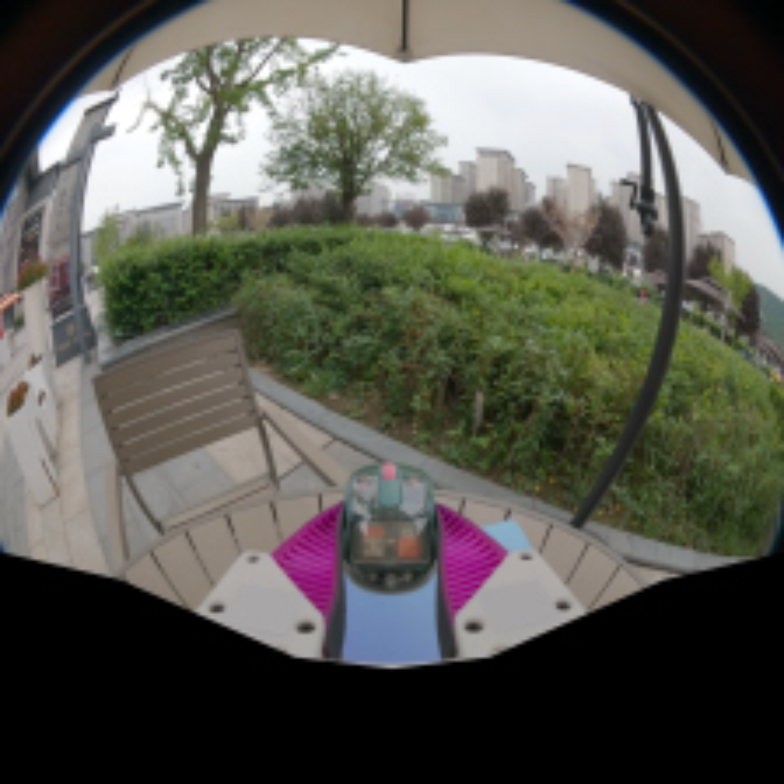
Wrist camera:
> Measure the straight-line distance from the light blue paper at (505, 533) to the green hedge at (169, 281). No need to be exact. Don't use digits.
Three hundred twenty-one centimetres
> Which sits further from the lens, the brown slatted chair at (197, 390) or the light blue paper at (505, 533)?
The brown slatted chair
